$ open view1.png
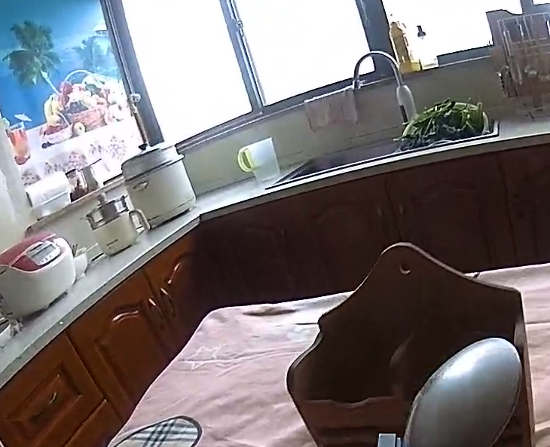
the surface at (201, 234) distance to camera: 1.75 m
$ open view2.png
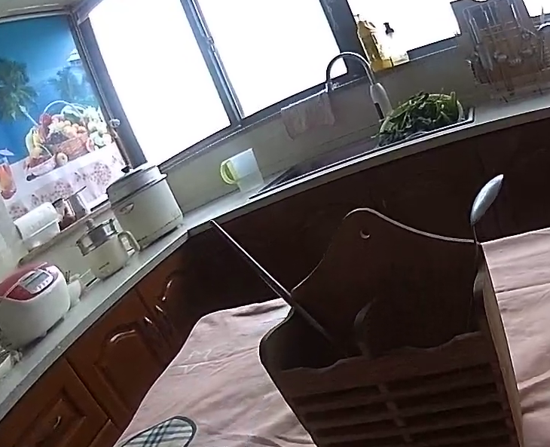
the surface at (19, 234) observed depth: 1.73 m
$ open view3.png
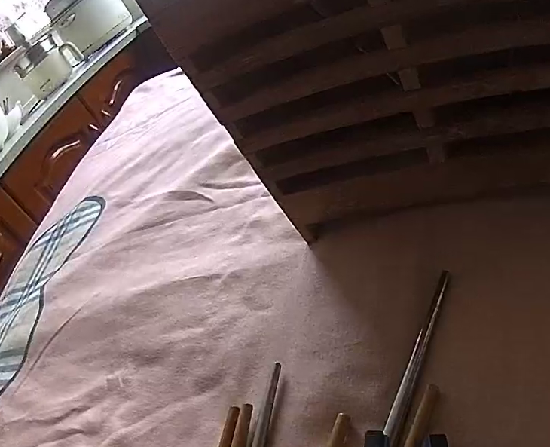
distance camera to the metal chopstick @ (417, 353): 0.13 m
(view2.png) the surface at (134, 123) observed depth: 2.61 m
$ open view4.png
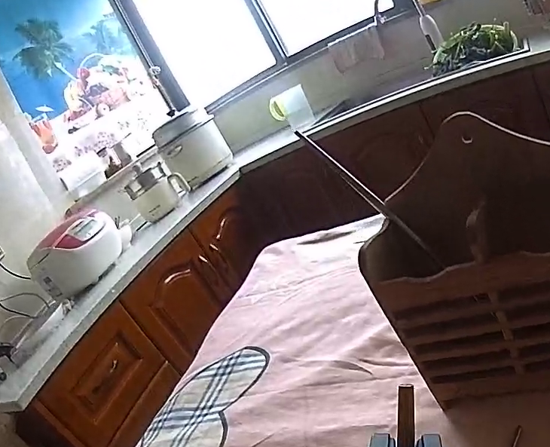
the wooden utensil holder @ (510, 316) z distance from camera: 0.24 m
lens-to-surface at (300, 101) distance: 1.91 m
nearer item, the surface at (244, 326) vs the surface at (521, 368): the surface at (521, 368)
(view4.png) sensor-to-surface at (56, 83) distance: 2.01 m
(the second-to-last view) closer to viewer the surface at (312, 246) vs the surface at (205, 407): the surface at (205, 407)
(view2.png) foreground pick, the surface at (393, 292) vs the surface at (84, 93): the surface at (393, 292)
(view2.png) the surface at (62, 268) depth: 1.72 m
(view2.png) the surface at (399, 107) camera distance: 1.63 m
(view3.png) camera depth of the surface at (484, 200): 0.17 m
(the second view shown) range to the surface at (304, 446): 0.38 m
